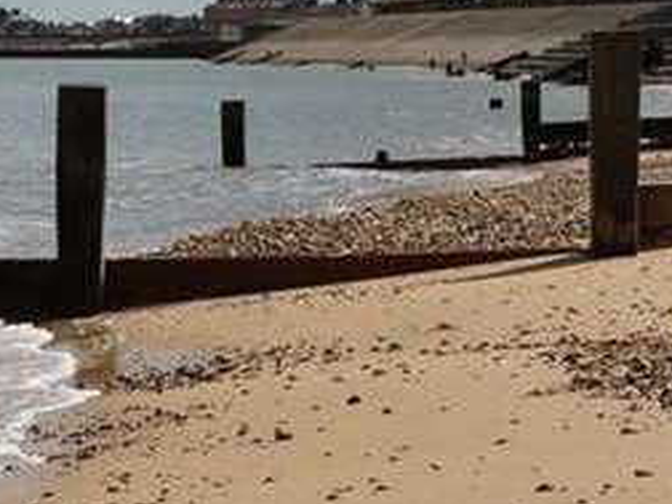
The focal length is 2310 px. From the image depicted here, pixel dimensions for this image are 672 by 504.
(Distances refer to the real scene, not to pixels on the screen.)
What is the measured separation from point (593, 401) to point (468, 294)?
5.85 metres

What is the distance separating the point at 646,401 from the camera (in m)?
11.9

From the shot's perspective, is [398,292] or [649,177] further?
[649,177]

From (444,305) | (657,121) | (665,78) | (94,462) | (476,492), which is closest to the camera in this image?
(476,492)

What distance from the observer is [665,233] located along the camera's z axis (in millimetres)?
20291

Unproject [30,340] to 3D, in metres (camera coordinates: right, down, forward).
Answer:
(-2.52, 0.73, 19.02)

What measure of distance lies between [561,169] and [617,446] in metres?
26.7

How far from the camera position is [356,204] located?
33194mm

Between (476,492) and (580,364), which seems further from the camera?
(580,364)

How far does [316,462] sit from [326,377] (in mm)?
2914

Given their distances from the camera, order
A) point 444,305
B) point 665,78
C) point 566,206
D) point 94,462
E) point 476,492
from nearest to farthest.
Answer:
point 476,492
point 94,462
point 444,305
point 566,206
point 665,78

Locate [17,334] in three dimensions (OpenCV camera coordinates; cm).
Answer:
(-268, 70, 1940)

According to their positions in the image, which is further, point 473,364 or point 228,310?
point 228,310

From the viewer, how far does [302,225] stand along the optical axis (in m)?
26.1

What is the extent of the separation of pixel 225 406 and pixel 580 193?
582 inches

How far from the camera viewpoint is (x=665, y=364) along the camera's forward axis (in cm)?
1293

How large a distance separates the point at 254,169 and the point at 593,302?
3012 cm

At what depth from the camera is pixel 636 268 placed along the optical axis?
733 inches

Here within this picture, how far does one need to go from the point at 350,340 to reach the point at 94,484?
483 cm

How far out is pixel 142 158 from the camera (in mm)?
52994

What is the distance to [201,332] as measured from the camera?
1833cm

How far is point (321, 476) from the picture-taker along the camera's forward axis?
11422 mm

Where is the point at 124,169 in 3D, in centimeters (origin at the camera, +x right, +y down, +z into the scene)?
(-449, -175, 4887)
